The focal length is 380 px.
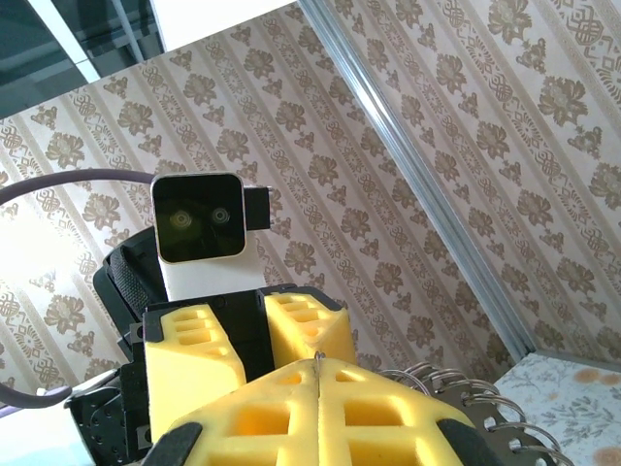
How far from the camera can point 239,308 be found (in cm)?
18.1

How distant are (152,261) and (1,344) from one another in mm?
621

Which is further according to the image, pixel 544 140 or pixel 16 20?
pixel 16 20

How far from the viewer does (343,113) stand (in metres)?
0.848

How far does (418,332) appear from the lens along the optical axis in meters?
0.815

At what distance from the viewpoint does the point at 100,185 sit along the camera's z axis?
718mm

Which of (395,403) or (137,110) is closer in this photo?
(395,403)

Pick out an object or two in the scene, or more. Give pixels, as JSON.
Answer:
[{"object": "wire", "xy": [318, 358]}]

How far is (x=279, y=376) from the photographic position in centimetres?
8.0

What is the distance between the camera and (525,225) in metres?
0.678

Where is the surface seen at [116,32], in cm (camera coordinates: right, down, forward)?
(-141.8, -144.3, 270.4)

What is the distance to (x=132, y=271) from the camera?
0.239 m

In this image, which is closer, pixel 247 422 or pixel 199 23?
pixel 247 422

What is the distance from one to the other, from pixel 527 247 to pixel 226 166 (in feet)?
1.980

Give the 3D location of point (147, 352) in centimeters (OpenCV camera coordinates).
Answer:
(-5.1, 3.7, 11.6)

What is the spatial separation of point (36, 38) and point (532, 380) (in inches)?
126.88

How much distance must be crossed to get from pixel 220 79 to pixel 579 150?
0.664 meters

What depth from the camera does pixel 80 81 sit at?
2.698 m
